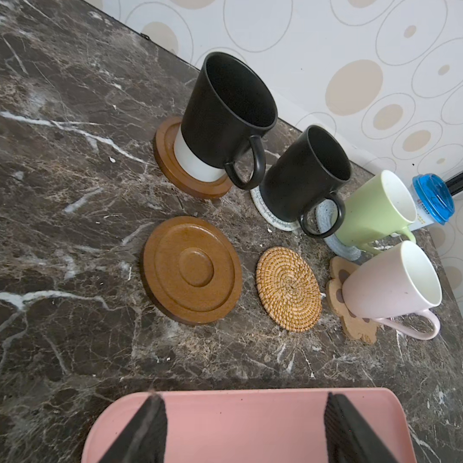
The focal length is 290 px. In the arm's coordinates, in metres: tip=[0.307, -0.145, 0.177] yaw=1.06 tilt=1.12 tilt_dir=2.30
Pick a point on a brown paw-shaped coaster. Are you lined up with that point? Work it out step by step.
Brown paw-shaped coaster: pixel (359, 328)
Spot straight below the gripper: (115, 431)
Offset right in the image ~ 0.305 m
Offset up in the image ~ 0.118 m
Image right, in the arm's axes = (cos(yaw), sin(yaw)) = (cos(1.06), sin(1.06)) = (0.489, 0.872)
Image up, in the arm's axes = (-sin(yaw), cos(yaw)) = (-0.872, 0.489)
Move = offset right * image right + offset up * image up = 0.305 * (0.489, 0.872) + 0.118 * (-0.872, 0.489) = (0.046, 0.324) m
Goal = tip + move = (0.307, -0.145) + (0.046, 0.324) = (0.353, 0.179) m
Distance to move = sqrt(0.046**2 + 0.324**2) = 0.327 m
Lined up (within 0.02 m)? 0.327 >= 0.02, so no
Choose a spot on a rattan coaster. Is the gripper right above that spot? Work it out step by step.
Rattan coaster: pixel (287, 283)
Spot straight below the gripper: (115, 431)
Offset right in the image ~ 0.176 m
Offset up in the image ~ 0.151 m
Image right, in the arm's axes = (cos(yaw), sin(yaw)) = (cos(1.06), sin(1.06)) = (0.489, 0.872)
Image up, in the arm's axes = (-sin(yaw), cos(yaw)) = (-0.872, 0.489)
Move = offset right * image right + offset up * image up = 0.176 * (0.489, 0.872) + 0.151 * (-0.872, 0.489) = (-0.046, 0.227) m
Goal = tip + move = (0.307, -0.145) + (-0.046, 0.227) = (0.261, 0.082) m
Distance to move = sqrt((-0.046)**2 + 0.227**2) = 0.232 m
Lined up (within 0.02 m)? 0.232 >= 0.02, so no
